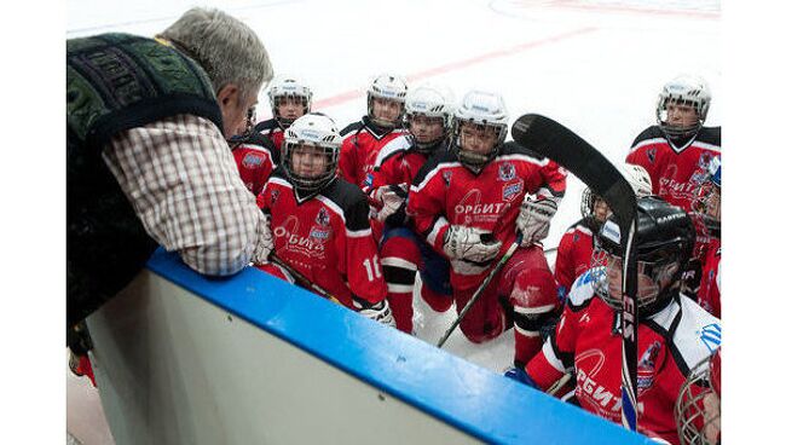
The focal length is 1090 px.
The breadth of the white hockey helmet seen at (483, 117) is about 0.2 meters.
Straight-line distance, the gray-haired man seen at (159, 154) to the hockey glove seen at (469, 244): 2.3 meters.
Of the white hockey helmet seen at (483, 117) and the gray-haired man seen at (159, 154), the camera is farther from the white hockey helmet.
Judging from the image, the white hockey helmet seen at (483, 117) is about 0.3 meters long.
